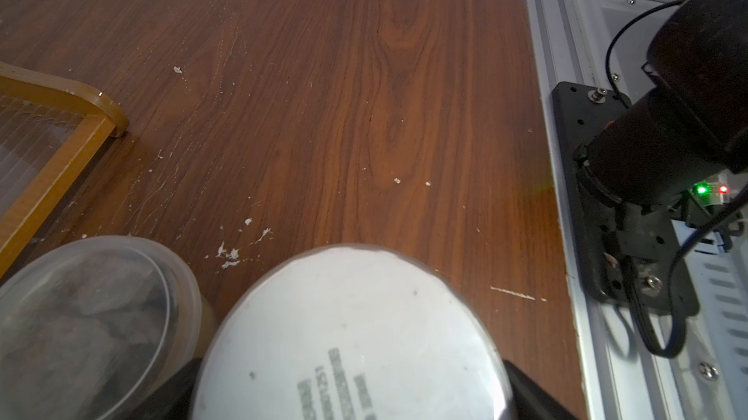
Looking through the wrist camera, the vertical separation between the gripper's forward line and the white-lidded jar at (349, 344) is 0.021 metres up.
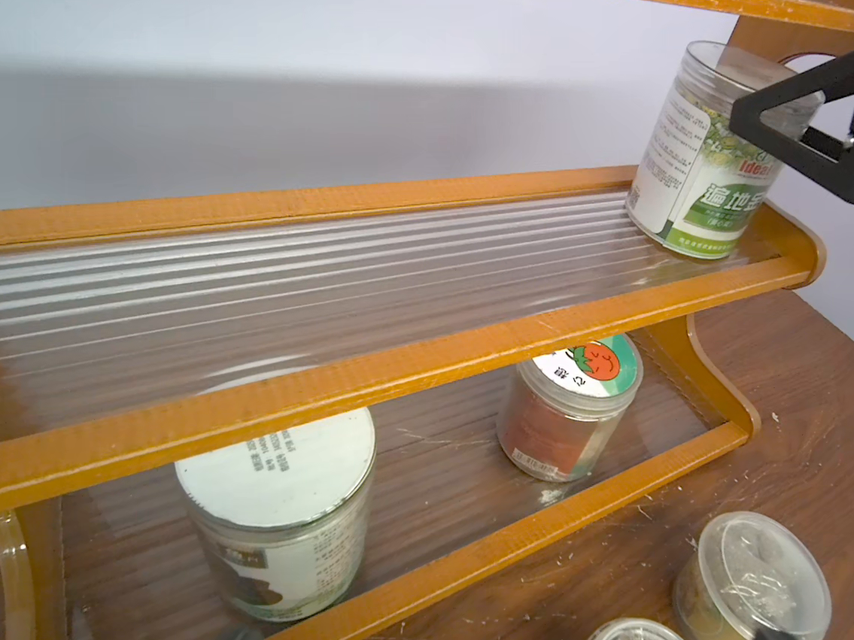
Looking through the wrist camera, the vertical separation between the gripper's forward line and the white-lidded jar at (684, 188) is 0.023 metres up.
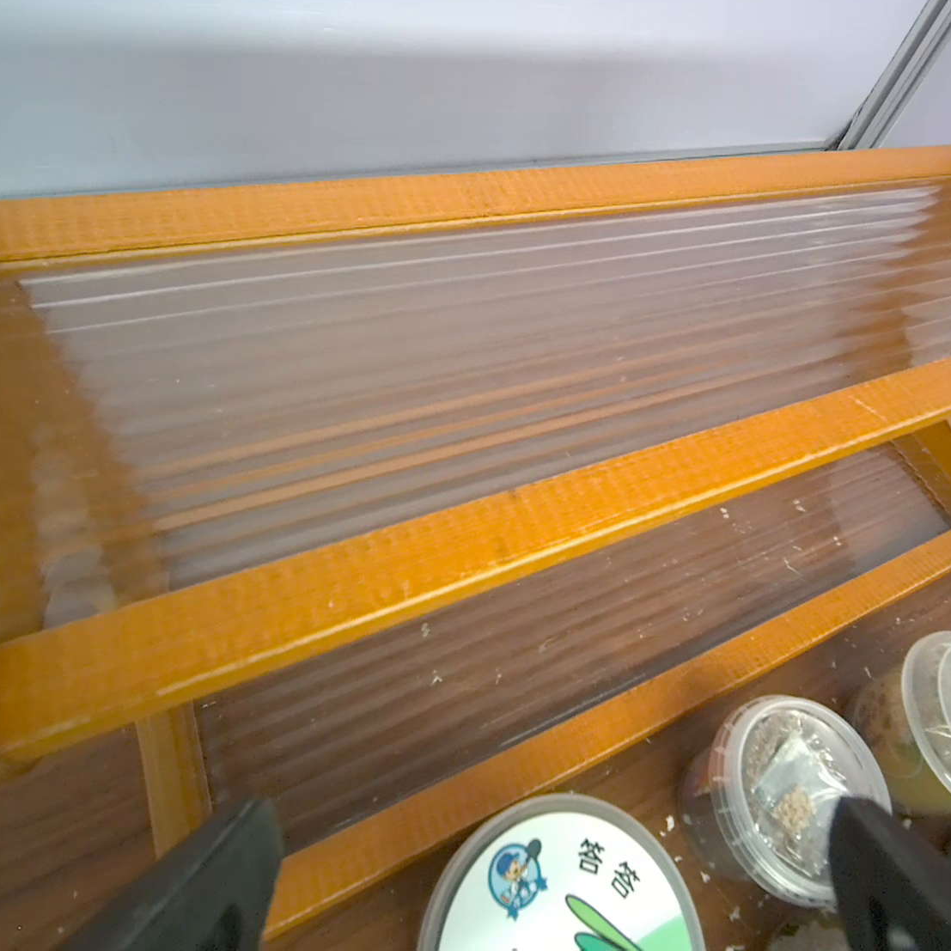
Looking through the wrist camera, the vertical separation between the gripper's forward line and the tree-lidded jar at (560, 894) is 0.092 metres down.
